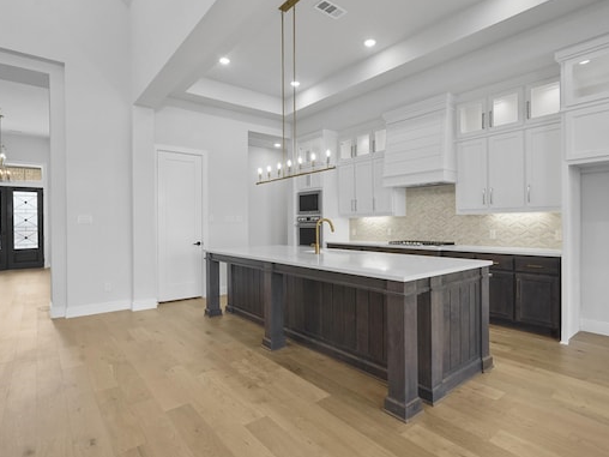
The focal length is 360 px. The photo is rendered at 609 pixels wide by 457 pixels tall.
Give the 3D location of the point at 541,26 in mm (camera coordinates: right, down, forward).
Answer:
(2249, -1911, 3261)

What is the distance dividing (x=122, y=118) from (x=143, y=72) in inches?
32.6

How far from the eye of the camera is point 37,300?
5928 millimetres

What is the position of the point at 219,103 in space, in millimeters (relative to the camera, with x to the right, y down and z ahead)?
(-1323, -1979, 5818)

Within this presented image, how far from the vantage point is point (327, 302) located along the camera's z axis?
3211 millimetres

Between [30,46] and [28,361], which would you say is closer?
[28,361]

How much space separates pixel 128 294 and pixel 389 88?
4618 millimetres

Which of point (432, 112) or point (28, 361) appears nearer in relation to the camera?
point (28, 361)

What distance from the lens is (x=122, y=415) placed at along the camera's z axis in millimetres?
2317

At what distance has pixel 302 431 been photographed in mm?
2062

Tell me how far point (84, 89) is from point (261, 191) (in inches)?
152

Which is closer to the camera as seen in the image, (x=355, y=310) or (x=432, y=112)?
(x=355, y=310)

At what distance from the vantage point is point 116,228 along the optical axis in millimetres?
5173

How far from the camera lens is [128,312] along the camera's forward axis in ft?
16.5

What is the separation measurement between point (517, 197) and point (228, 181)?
435cm

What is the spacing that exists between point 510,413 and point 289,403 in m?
1.36

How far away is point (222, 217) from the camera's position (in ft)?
20.2

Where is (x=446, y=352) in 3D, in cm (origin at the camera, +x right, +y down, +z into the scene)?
(100, 86, 248)

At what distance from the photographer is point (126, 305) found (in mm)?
5206

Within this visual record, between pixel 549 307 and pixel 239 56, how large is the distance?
4.72 meters

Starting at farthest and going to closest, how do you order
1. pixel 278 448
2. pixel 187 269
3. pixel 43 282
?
1. pixel 43 282
2. pixel 187 269
3. pixel 278 448

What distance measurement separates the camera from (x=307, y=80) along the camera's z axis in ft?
18.5

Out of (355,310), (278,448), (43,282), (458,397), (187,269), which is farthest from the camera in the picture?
(43,282)
